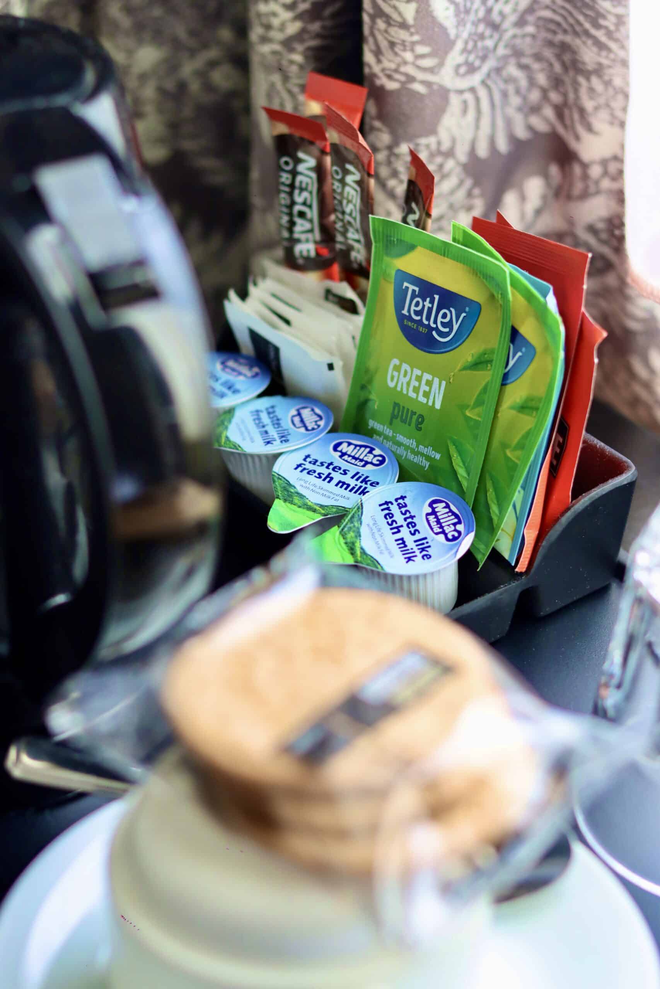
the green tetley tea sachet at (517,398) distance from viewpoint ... 18.3 in.
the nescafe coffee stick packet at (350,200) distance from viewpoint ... 21.3 in.
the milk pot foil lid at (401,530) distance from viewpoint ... 18.5 in.
